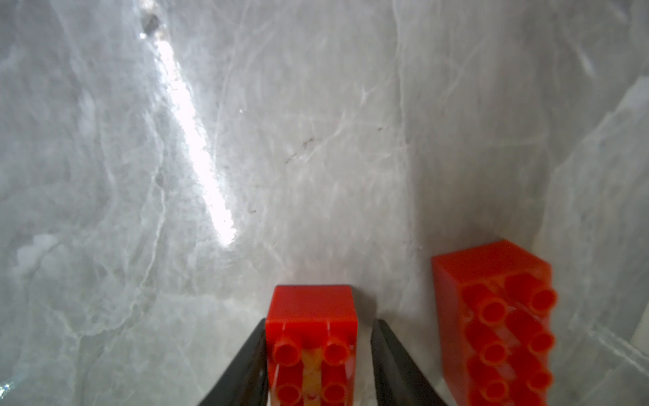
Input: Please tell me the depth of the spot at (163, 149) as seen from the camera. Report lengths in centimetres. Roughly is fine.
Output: 8 centimetres
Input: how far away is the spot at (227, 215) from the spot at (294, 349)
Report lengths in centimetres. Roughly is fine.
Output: 5 centimetres
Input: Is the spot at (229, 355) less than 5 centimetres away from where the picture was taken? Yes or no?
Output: no
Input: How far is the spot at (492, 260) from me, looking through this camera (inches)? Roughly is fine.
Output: 3 inches
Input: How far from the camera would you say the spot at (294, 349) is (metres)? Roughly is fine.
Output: 0.08 metres
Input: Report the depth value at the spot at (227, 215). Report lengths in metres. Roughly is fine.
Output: 0.09 metres
